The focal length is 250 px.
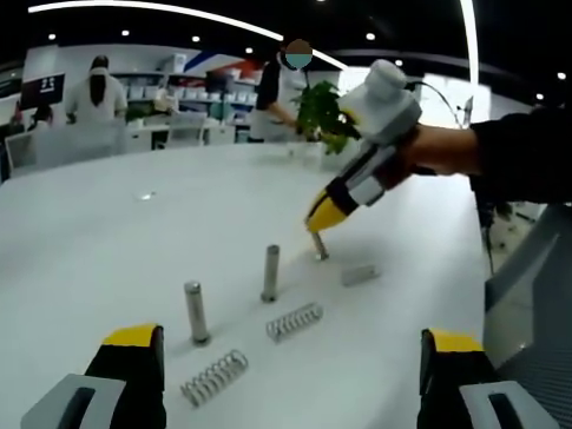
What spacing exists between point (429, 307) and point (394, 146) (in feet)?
0.598

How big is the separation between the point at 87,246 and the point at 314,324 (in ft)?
1.014

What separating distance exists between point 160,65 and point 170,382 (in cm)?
523.2

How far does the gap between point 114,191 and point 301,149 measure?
667 mm

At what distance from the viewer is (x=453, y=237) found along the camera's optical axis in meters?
0.425

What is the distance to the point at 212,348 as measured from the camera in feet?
0.566

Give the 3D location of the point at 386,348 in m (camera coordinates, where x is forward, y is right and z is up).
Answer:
(0.184, 0.087, -0.118)

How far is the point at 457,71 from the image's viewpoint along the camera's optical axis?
133.42 inches

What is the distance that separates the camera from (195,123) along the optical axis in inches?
107.34

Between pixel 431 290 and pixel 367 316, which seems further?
pixel 431 290

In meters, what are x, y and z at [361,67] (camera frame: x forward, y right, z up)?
(4.575, 1.596, 3.197)

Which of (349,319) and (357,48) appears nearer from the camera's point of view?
(349,319)

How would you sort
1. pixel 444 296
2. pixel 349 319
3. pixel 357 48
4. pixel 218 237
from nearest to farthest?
pixel 349 319 < pixel 444 296 < pixel 218 237 < pixel 357 48

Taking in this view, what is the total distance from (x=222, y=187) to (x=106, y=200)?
267 millimetres

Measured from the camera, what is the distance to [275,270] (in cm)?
21.9

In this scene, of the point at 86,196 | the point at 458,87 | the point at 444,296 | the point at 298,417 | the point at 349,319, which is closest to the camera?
the point at 298,417

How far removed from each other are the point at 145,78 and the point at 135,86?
255 mm

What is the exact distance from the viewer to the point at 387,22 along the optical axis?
114.17 inches

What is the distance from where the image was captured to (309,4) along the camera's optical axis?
281.5cm

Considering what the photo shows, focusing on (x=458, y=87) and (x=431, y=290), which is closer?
(x=431, y=290)

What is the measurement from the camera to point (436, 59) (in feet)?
10.722

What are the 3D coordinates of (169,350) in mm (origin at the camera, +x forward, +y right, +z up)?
(160, -93, -106)

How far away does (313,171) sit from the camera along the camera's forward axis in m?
0.827
